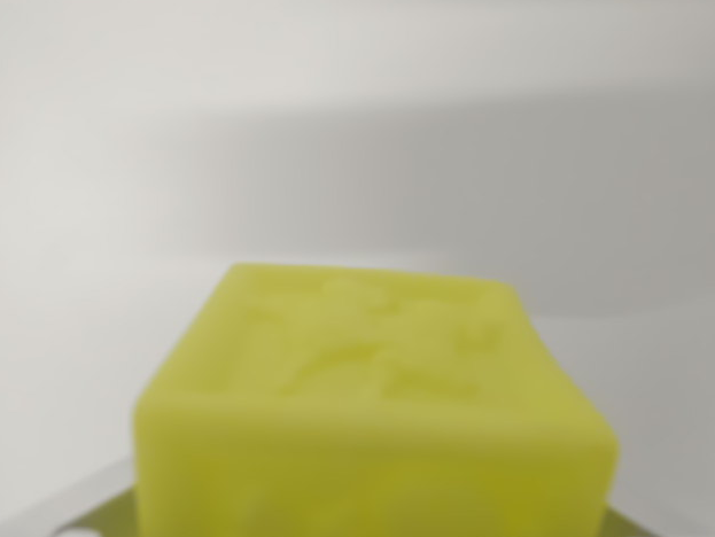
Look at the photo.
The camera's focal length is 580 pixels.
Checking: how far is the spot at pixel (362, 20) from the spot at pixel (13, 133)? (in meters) That's roughly 0.116 m.
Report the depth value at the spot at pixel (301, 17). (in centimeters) Roughly 17.5 cm.
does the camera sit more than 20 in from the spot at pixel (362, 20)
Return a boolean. false
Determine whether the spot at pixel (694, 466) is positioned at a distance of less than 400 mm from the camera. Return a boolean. true
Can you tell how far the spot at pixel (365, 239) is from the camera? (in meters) 0.196 m or so.
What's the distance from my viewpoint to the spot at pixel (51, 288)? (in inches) About 8.1 in.
